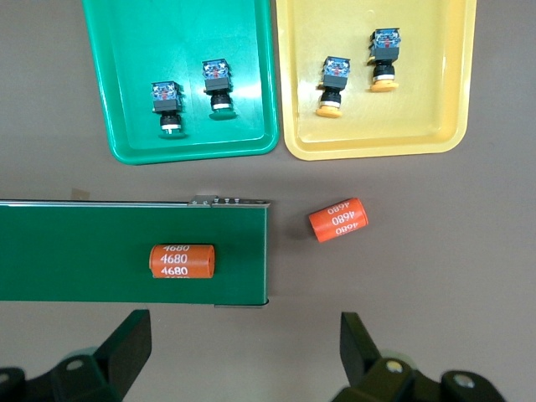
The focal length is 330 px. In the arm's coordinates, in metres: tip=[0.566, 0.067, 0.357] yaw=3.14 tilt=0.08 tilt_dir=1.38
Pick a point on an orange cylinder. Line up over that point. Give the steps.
Orange cylinder: pixel (170, 260)
Going straight down, the gripper lands at: (263, 204)
Gap right in the image ~ -0.127 m
Gap up in the image ~ -0.070 m
Image right, in the arm's axes = (cos(yaw), sin(yaw)) = (cos(3.14), sin(3.14)) = (-1.000, 0.002)
Image up, in the arm's axes = (-sin(yaw), cos(yaw)) = (-0.002, -1.000)
Move = gap right * image right + gap up * image up = -0.127 * (-1.000, 0.002) + (-0.070) * (-0.002, -1.000) = (0.127, 0.070) m
New position = tip + move = (0.566, 0.067) + (0.127, 0.070) = (0.693, 0.137) m
Distance to move = sqrt(0.127**2 + 0.070**2) = 0.145 m
Lined up before the move (within 0.02 m)? 0.145 >= 0.02, so no
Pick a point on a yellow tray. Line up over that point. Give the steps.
Yellow tray: pixel (420, 117)
Going straight down, the gripper lands at: (263, 204)
Gap right in the image ~ 0.237 m
Gap up in the image ~ 0.119 m
Image right, in the arm's axes = (cos(yaw), sin(yaw)) = (cos(3.14), sin(3.14)) = (-1.000, 0.002)
Image up, in the arm's axes = (-sin(yaw), cos(yaw)) = (-0.002, -1.000)
Move = gap right * image right + gap up * image up = 0.237 * (-1.000, 0.002) + 0.119 * (-0.002, -1.000) = (-0.237, -0.119) m
New position = tip + move = (0.566, 0.067) + (-0.237, -0.119) = (0.329, -0.052) m
Distance to move = sqrt((-0.237)**2 + (-0.119)**2) = 0.265 m
Lined up before the move (within 0.02 m)? 0.265 >= 0.02, so no
